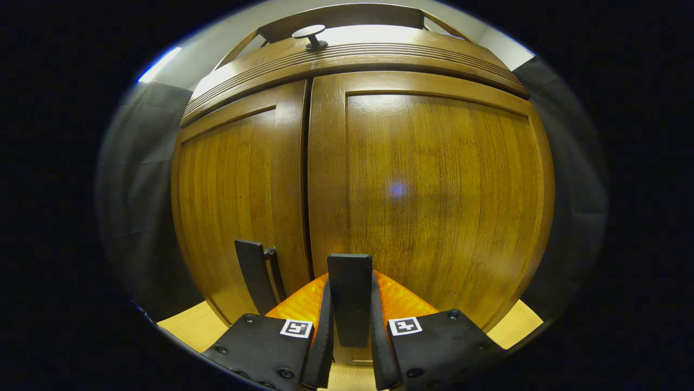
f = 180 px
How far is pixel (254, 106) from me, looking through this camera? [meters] about 0.144m
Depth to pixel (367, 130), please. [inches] about 5.1in
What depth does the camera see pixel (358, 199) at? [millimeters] about 138mm
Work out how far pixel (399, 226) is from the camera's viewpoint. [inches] about 5.3in
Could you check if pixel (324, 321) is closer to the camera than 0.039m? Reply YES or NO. NO
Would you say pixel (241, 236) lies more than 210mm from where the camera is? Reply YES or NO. NO
